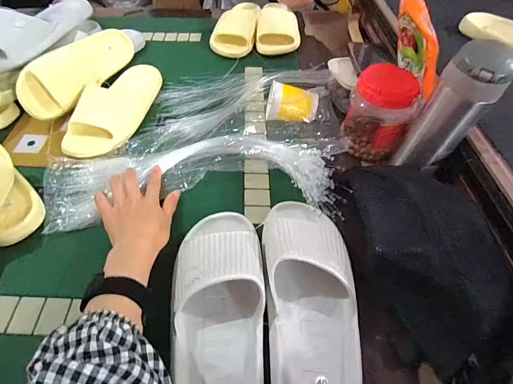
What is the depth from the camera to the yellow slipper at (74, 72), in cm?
65.8
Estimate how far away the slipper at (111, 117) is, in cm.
61.7
